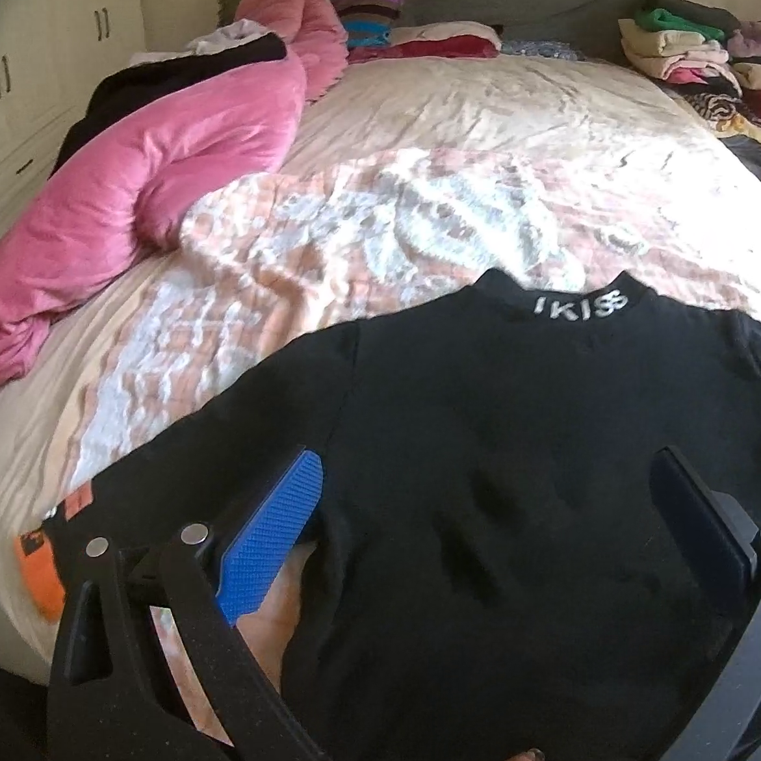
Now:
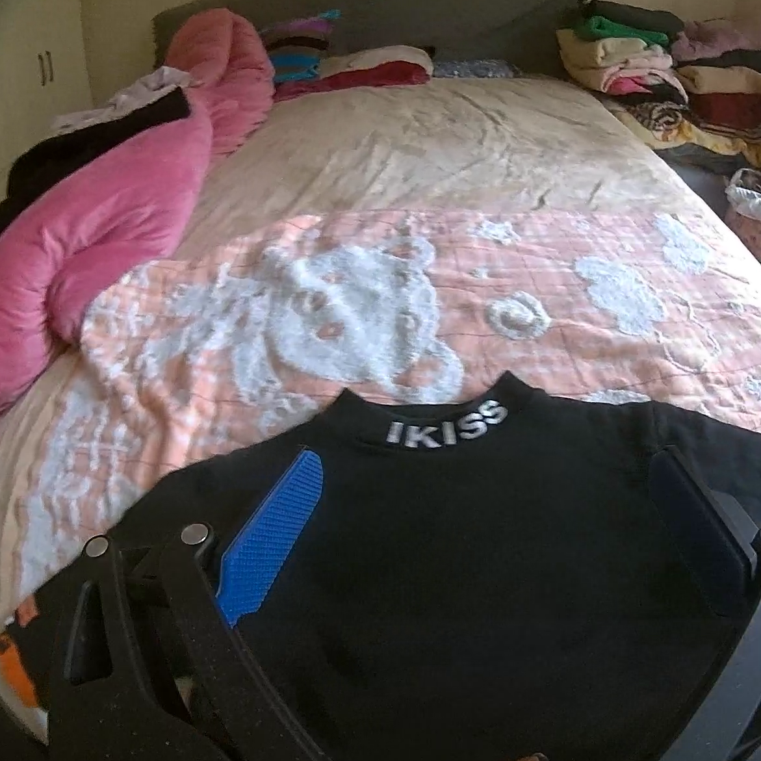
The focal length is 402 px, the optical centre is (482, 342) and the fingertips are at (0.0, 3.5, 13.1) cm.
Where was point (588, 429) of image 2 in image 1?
[690, 323]
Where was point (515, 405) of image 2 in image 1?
[633, 297]
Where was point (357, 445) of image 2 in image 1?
[506, 311]
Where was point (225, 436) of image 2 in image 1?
[362, 308]
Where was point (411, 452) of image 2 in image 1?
[552, 322]
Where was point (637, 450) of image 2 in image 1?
[729, 343]
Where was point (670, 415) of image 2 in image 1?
[751, 323]
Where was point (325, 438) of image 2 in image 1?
[477, 303]
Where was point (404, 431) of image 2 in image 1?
[547, 304]
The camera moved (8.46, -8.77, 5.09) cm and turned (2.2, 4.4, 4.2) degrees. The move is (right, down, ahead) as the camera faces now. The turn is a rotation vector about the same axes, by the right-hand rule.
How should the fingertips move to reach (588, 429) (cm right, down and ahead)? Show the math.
Match in image 1: (690, 323)
Lens distortion: too large to triangulate
Depth by eye ≈ 30.3 cm
Right of the camera ≈ 8.3 cm
Down from the camera ≈ 6.9 cm
From the fingertips = (right, down, depth) - fingertips = (8.3, 6.9, 30.3) - (0.0, 3.5, 13.1) = (8.3, 3.4, 17.2) cm
Would the fingertips close on that exact spot? no
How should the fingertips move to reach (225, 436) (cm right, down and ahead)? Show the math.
Match in image 1: (362, 308)
Lens distortion: too large to triangulate
Depth by eye ≈ 28.2 cm
Right of the camera ≈ -21.7 cm
Down from the camera ≈ 8.0 cm
From the fingertips = (right, down, depth) - fingertips = (-21.7, 8.0, 28.2) - (0.0, 3.5, 13.1) = (-21.7, 4.5, 15.1) cm
Would the fingertips close on that exact spot? no
